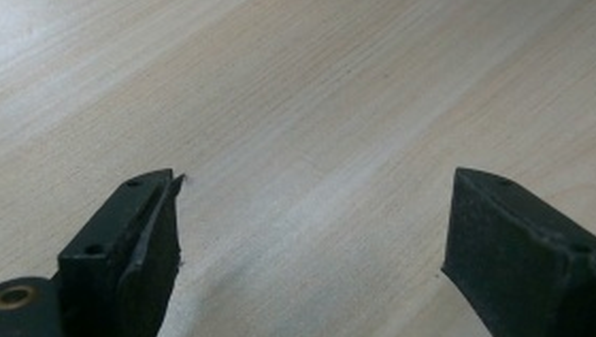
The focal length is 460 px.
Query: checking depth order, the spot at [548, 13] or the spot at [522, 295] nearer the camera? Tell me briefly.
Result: Should be the spot at [522, 295].
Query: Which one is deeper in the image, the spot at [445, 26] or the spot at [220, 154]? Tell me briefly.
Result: That would be the spot at [445, 26].
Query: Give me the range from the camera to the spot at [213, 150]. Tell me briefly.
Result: That's 5.6 inches.
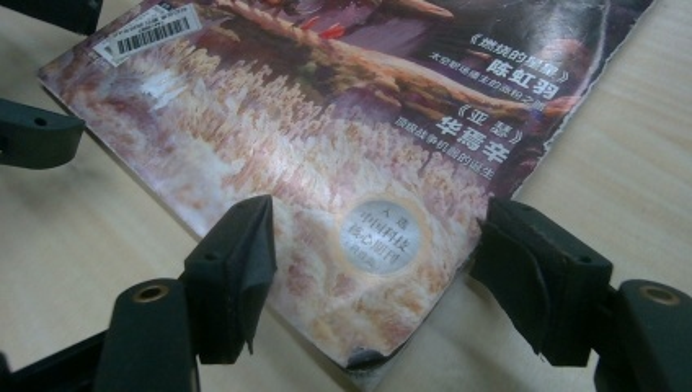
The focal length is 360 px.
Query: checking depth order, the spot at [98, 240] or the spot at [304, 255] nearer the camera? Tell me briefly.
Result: Should be the spot at [304, 255].
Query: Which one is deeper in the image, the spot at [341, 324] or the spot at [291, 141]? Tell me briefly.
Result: That would be the spot at [291, 141].
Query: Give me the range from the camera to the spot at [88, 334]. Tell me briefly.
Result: That's 4.0 inches.
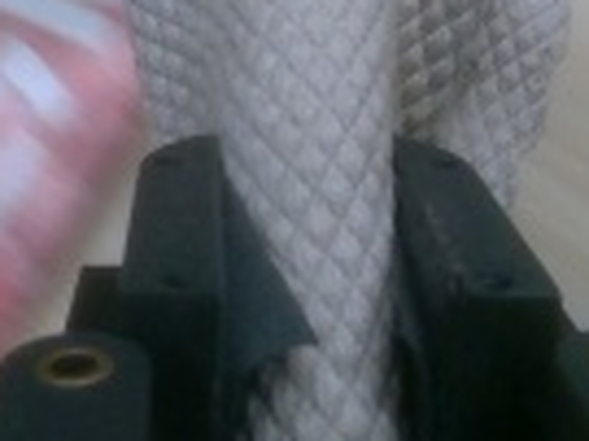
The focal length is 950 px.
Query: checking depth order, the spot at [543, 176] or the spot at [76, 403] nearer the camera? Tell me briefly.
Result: Should be the spot at [76, 403].
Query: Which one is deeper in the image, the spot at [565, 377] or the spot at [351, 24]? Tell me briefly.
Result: That would be the spot at [351, 24].
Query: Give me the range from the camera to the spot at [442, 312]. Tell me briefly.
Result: That's 3.0 inches.
